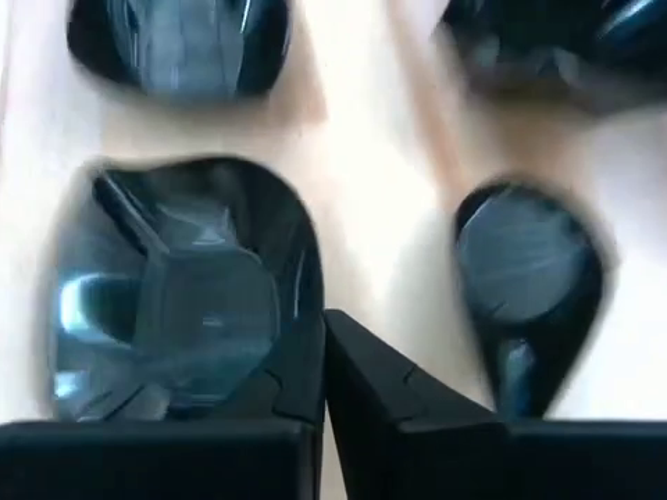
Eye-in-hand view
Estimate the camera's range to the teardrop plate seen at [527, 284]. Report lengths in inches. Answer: about 5.5 in
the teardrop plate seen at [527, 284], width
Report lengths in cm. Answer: about 4.3 cm
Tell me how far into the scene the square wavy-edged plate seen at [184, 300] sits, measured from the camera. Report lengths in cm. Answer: about 14.5 cm
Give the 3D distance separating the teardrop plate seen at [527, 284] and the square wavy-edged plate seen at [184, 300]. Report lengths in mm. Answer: about 109 mm
